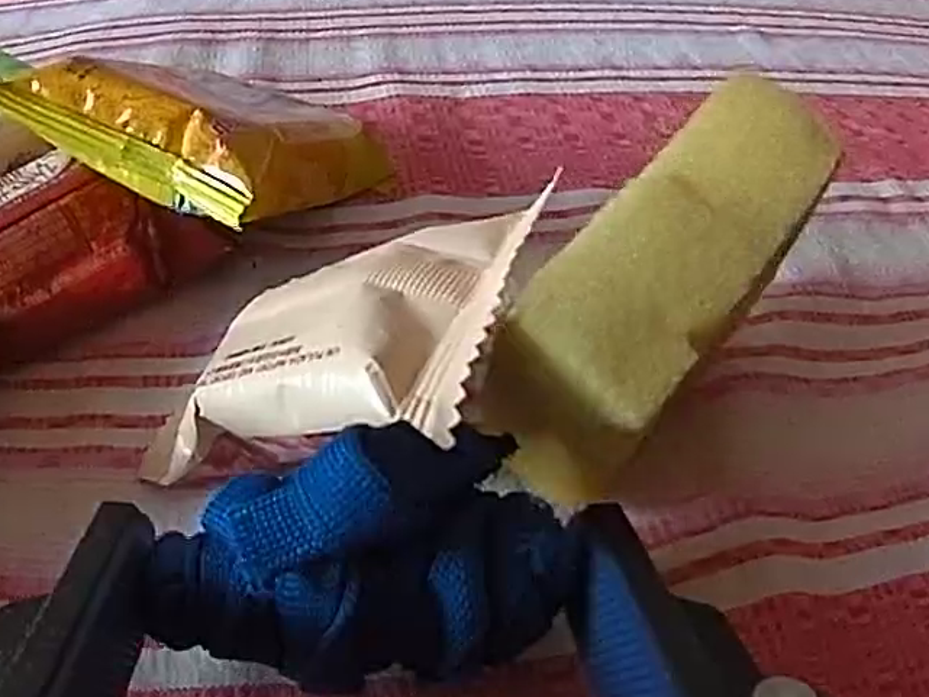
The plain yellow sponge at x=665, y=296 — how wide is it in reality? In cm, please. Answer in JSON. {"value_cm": 2.5}
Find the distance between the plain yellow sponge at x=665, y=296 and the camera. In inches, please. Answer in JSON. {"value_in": 4.4}
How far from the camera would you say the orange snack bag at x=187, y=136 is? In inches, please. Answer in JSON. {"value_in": 6.0}
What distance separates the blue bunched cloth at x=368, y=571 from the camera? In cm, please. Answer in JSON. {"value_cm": 9.6}
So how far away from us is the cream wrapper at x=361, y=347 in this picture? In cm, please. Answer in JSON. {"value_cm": 11.3}
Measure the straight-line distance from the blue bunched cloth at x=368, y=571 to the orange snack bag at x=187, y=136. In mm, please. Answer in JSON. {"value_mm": 88}
